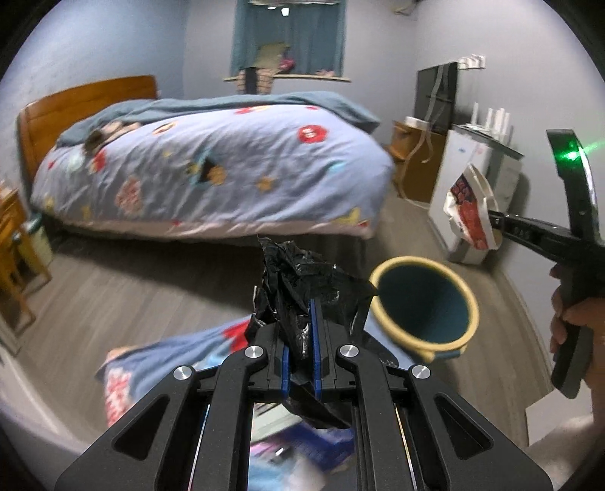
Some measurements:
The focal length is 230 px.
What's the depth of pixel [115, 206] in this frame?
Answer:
about 656 millimetres
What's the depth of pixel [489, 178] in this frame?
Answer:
about 677 millimetres
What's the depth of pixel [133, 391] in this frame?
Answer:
about 246 millimetres
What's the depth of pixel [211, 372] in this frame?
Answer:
about 69 millimetres
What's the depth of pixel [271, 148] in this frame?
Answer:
about 549 millimetres
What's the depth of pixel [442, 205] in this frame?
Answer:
about 1023 millimetres
